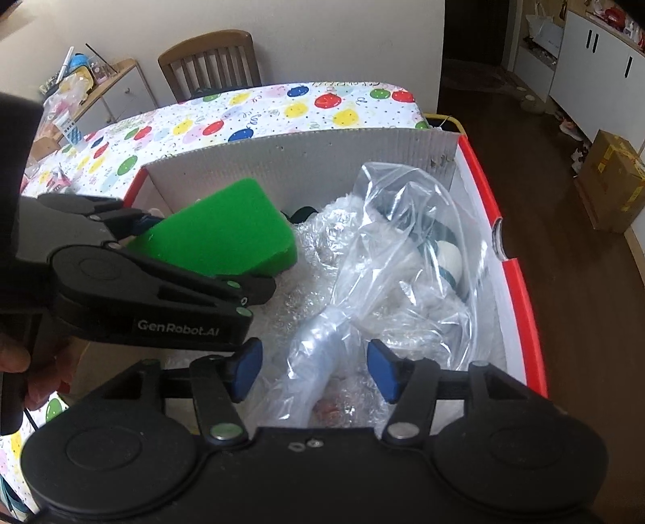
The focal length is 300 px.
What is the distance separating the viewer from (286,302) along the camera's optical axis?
175 mm

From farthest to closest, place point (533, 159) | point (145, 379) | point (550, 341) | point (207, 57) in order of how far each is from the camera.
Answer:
point (533, 159) → point (207, 57) → point (550, 341) → point (145, 379)

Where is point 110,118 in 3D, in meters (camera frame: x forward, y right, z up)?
(0.838, -0.794, 0.605)

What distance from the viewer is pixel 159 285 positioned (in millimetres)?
106

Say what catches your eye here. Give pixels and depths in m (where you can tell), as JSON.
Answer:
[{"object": "crumpled clear plastic bag", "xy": [403, 250]}, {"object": "red-rimmed box", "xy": [520, 290], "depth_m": 0.128}]

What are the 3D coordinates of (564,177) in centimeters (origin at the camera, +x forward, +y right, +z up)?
(125.0, 146.5, 57.8)

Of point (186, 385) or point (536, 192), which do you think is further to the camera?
point (536, 192)

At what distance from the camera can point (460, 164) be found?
199 millimetres

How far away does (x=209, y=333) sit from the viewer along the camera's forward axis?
11.6cm

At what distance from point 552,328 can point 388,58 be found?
1.239 metres

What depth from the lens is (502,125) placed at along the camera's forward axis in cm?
152.2

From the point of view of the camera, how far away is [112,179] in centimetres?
42.2

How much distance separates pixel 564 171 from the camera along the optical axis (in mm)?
1272

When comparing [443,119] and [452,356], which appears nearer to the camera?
[452,356]

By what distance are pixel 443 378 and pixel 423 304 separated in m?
0.068

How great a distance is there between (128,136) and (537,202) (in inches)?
65.42

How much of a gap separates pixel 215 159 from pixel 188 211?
70mm

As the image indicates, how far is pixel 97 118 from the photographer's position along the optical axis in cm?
77.1
